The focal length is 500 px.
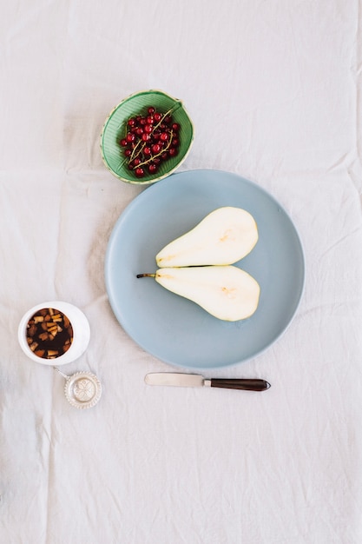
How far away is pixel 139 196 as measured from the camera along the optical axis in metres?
0.58

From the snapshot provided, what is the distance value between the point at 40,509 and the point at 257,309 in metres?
0.34

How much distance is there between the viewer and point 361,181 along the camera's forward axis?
600 millimetres

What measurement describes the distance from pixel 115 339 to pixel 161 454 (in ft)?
0.47

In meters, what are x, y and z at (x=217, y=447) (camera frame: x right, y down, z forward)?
(0.04, 0.20, 0.58)

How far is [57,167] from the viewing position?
2.02 ft

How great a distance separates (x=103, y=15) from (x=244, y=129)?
0.23 metres

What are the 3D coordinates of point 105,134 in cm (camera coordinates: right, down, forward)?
(-9, -16, 58)

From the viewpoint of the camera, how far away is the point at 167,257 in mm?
560

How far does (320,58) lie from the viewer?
611 mm

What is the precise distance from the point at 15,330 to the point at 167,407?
0.67 ft

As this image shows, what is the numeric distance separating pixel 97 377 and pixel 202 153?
0.97 feet

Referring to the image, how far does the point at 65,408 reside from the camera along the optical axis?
23.3 inches

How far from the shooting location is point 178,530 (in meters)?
0.57

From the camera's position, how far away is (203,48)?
0.62 m

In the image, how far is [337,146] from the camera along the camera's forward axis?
604mm

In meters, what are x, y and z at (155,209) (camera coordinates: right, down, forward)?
(-0.03, -0.07, 0.59)

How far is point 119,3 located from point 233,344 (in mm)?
443
